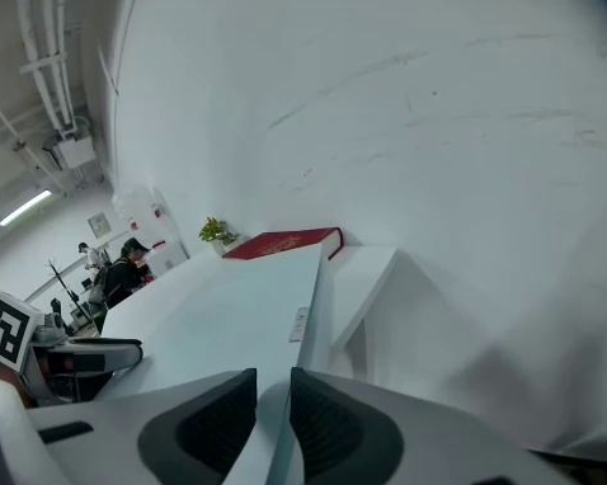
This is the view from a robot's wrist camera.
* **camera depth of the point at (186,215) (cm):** 97.4
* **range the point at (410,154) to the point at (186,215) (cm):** 108.0
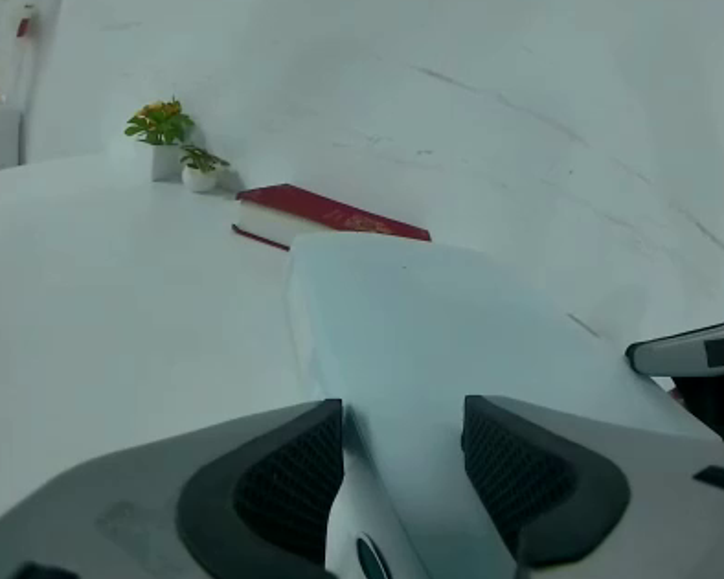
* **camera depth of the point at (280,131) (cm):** 44.7
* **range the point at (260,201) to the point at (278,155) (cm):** 17.9
